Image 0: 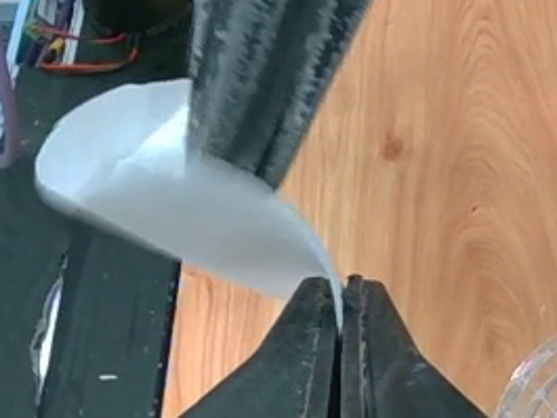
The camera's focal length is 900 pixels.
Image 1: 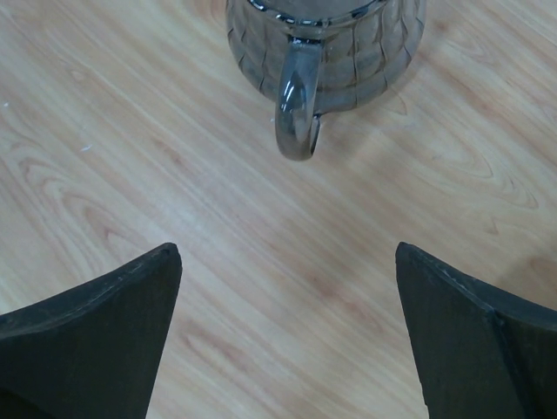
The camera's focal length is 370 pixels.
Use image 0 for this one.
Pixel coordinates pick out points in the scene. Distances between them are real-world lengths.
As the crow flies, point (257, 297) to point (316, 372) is 397 mm.
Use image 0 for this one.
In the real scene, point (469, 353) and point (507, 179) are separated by 104 mm, point to point.
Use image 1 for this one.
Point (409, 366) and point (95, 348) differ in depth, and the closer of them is point (95, 348).
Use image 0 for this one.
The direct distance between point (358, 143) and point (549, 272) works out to 132 mm.
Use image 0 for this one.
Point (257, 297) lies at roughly 498 mm from the camera.
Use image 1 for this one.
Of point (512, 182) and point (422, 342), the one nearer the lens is point (422, 342).
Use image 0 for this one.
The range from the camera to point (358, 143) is 527 mm.
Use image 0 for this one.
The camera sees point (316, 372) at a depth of 102 mm.
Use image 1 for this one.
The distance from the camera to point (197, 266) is 244 mm.
